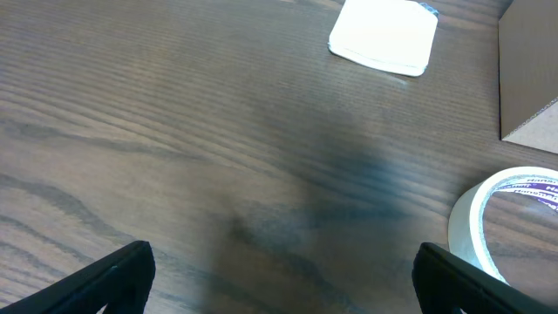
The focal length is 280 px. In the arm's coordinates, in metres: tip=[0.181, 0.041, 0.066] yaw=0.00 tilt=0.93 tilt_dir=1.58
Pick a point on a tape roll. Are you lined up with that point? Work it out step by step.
Tape roll: pixel (532, 181)
Spot straight below the gripper: (280, 277)
Gap right in the picture ~ 0.152 m
Gap up in the picture ~ 0.053 m
Picture right, in the arm's axes = (cos(yaw), sin(yaw)) = (cos(0.00), sin(0.00)) = (1.000, 0.000)
Picture up, in the arm's axes = (-sin(yaw), cos(yaw)) = (0.000, 1.000)
Move = gap right * picture right + gap up * picture up = 0.152 * (1.000, 0.000) + 0.053 * (0.000, 1.000) = (0.152, 0.053) m
New position = tip + move = (0.181, 0.041) + (0.152, 0.053) = (0.333, 0.094) m
Length of the move = sqrt(0.152**2 + 0.053**2) = 0.161 m
Lined up (within 0.02 m)? 0.161 >= 0.02, so no
